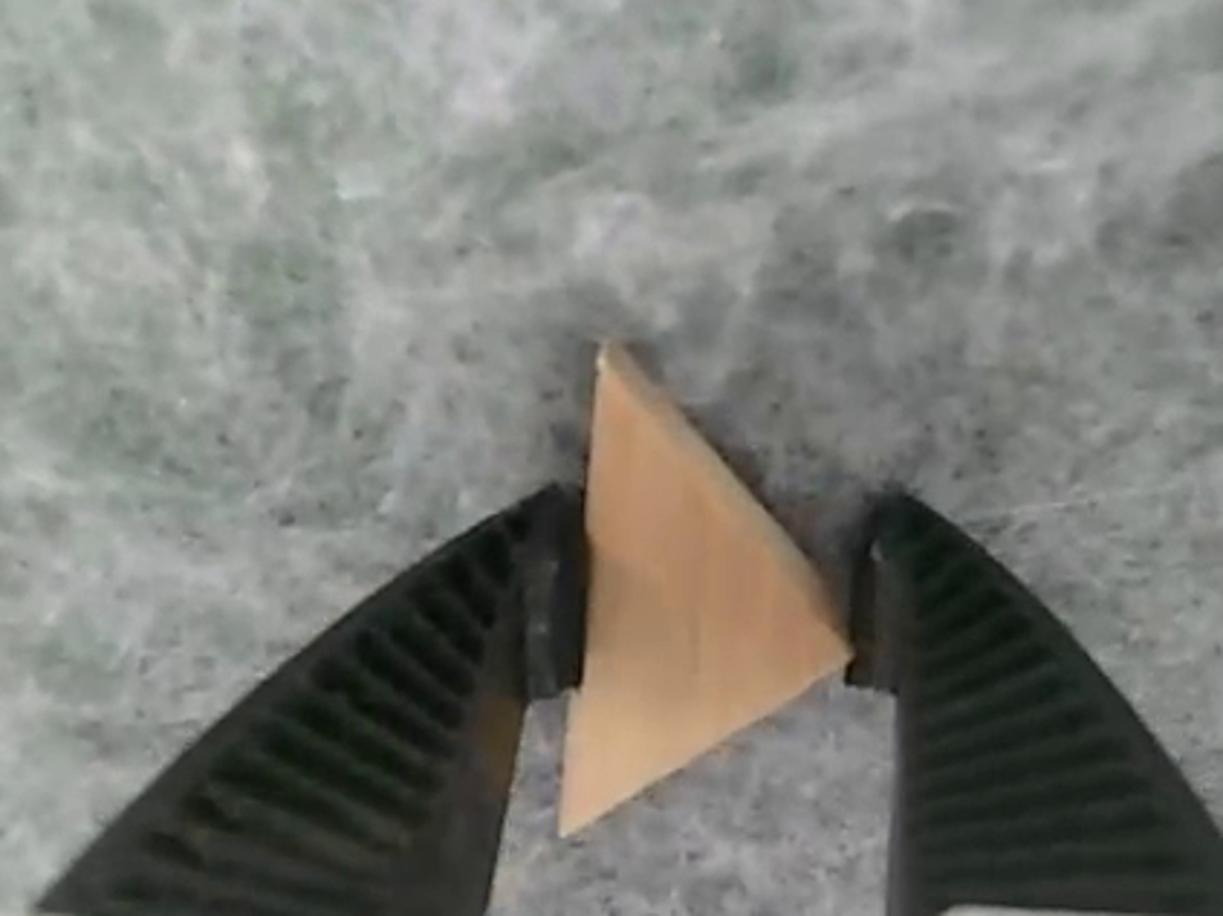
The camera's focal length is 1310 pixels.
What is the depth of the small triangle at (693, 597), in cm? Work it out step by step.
Physical size: about 2.1 cm
Endpoints: (588, 589), (833, 609)
Size in the image = sqrt((833 - 588)^2 + (609 - 589)^2) = 246 px
Distance = focal length * physical size / size in the image = 1310 * 2.1 / 246 = 11.2 cm
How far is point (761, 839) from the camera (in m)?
0.133
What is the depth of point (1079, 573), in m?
0.121
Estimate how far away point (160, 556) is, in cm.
12.0
